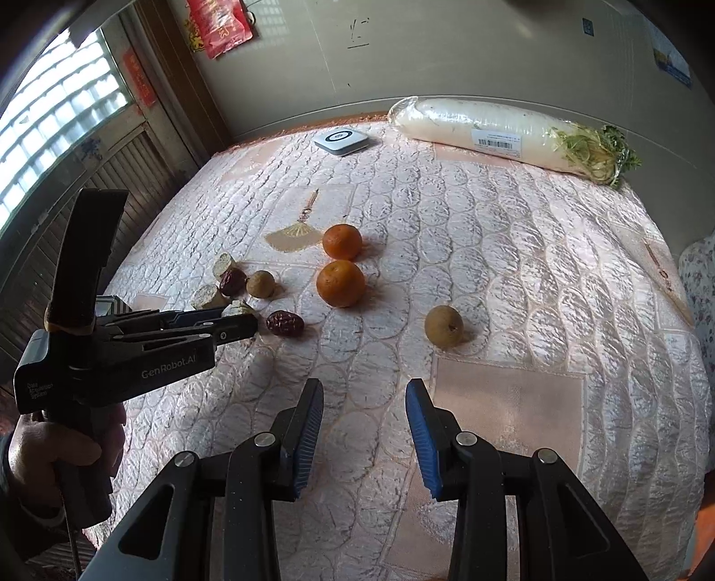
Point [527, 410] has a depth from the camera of 13.3 cm.
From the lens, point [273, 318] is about 19.8 cm away.
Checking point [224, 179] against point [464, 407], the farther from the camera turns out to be point [224, 179].
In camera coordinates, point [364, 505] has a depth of 12.8 cm.
